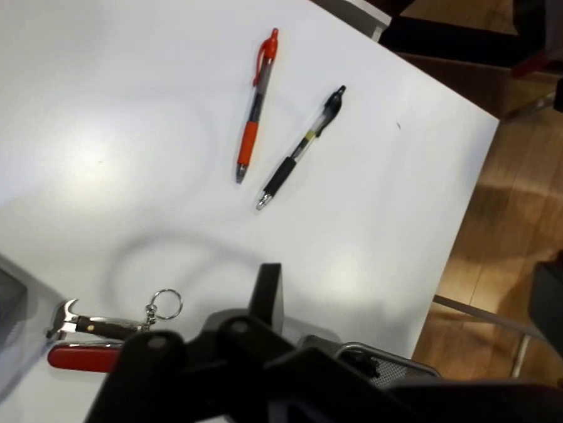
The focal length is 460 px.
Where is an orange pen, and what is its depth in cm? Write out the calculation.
Location: (267, 54)
Endpoints: (241, 181), (271, 33)
Size in the image = sqrt((271 - 241)**2 + (181 - 33)**2) = 151 px
Physical size ~ 13.8 cm
Depth = focal length * physical size / size in the image = 460 * 13.8 / 151 = 42.0 cm
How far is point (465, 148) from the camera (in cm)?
48.9
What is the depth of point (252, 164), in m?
0.419
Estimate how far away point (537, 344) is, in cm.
144.2
